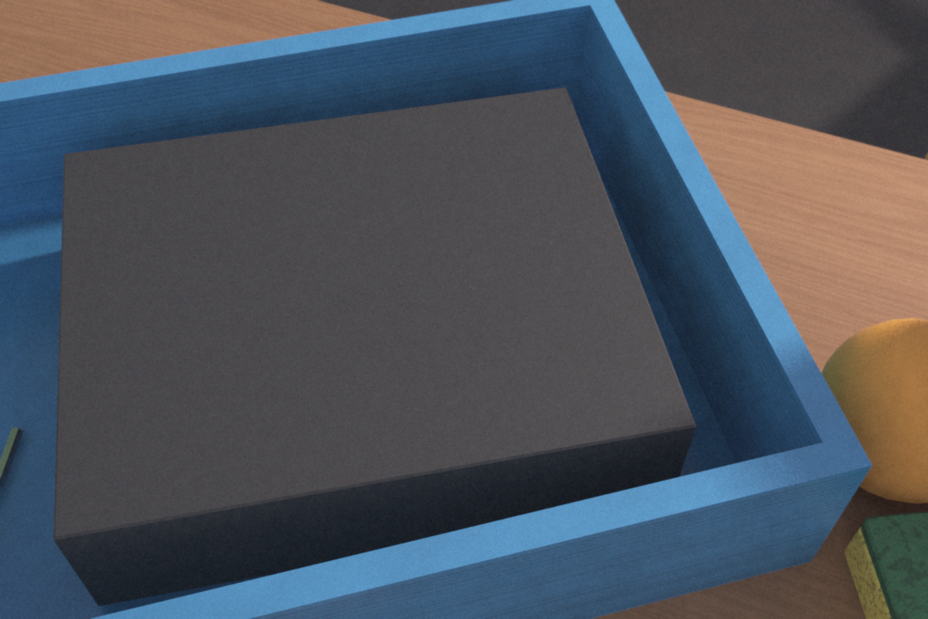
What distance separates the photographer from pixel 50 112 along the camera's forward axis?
0.463m

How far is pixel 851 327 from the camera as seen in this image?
478 millimetres

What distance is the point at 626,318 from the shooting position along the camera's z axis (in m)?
0.405

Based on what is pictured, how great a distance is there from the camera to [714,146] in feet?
1.790

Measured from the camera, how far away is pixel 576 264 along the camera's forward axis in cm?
42.1

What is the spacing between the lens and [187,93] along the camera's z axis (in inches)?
18.67

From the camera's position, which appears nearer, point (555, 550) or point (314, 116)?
point (555, 550)

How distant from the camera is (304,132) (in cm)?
46.4

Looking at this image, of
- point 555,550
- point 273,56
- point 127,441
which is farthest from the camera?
point 273,56

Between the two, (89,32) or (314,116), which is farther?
(89,32)

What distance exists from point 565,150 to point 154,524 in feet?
0.736

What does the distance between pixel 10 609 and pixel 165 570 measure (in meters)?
0.063

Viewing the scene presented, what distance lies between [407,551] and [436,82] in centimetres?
25.1

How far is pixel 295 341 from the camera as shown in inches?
15.65

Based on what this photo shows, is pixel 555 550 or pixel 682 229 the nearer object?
pixel 555 550

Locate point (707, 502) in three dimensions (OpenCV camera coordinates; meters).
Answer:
(0.077, 0.061, 0.343)

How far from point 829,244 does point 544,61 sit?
0.159 m

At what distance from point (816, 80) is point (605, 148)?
1574 mm

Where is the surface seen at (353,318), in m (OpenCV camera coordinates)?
(-0.041, 0.003, 0.404)

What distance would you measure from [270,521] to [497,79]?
0.809 feet

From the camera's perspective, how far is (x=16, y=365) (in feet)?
1.506

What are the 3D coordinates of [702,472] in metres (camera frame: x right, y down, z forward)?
(0.077, 0.053, 0.349)

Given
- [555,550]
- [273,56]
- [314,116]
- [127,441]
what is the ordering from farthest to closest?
[314,116] > [273,56] > [127,441] > [555,550]
